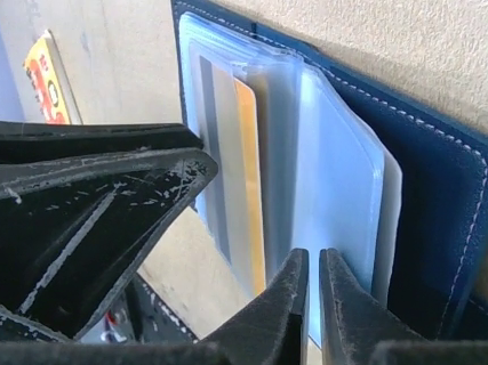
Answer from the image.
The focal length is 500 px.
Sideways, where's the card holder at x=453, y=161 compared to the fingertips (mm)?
right 32 mm

